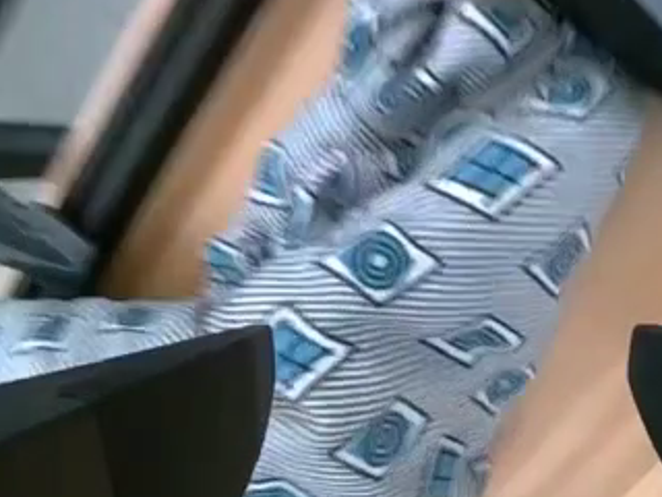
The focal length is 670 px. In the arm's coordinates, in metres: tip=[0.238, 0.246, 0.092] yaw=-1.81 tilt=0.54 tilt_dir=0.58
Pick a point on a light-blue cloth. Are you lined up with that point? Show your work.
Light-blue cloth: at (404, 247)
Where the gripper would land: (513, 335)
Offset right in the image ~ -0.016 m
Offset up in the image ~ 0.019 m
Image right, in the arm's axes = (cos(yaw), sin(yaw)) = (cos(-1.81), sin(-1.81)) = (-0.237, -0.972)
Image up, in the arm's axes = (-sin(yaw), cos(yaw)) = (0.972, -0.237)
Move = offset right * image right + offset up * image up = -0.016 * (-0.237, -0.972) + 0.019 * (0.972, -0.237) = (0.022, 0.011) m
Target = tip + move = (0.238, 0.246) + (0.022, 0.011) = (0.260, 0.257) m
Distance to move = sqrt(0.022**2 + 0.011**2) = 0.025 m
Lined up (within 0.02 m)? 0.025 >= 0.02, so no
